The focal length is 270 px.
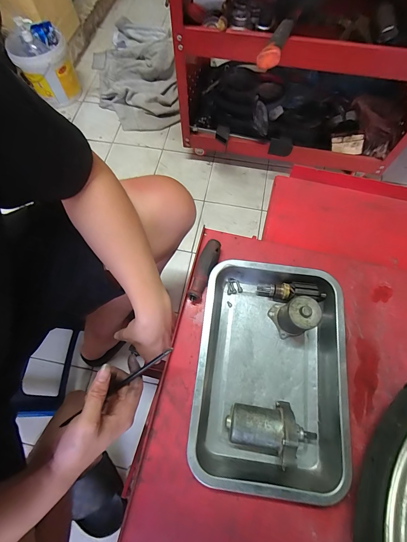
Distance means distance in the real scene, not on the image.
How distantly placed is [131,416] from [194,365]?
0.114 meters

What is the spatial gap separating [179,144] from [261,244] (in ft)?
2.308

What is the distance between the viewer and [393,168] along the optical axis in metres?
0.943

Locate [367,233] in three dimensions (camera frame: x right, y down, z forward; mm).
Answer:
(307, -71, 504)

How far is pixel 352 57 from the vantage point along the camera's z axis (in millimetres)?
596

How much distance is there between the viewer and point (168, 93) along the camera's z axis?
40.73 inches

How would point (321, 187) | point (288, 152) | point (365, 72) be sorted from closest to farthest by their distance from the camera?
1. point (321, 187)
2. point (365, 72)
3. point (288, 152)

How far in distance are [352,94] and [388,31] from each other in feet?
0.891

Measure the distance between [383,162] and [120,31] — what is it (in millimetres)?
1238

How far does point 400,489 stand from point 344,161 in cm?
85.1

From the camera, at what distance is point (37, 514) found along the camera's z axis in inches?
11.40

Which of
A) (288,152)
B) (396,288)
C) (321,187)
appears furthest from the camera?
(288,152)

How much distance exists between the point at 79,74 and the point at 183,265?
103.6 cm

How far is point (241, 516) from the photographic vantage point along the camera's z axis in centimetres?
36.3

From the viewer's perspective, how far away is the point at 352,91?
2.908ft

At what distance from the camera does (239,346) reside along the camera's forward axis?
43.9cm

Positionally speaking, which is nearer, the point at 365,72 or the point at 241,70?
the point at 365,72

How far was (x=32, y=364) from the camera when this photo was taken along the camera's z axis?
2.394 ft

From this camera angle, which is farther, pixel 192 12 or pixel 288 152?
pixel 288 152

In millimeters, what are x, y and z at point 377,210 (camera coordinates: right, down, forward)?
(343, -119, 529)

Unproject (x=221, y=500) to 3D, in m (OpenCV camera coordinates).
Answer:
(0.025, 0.315, 0.368)

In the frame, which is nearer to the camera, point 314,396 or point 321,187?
point 314,396

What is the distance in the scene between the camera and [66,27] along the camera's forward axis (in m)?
1.125
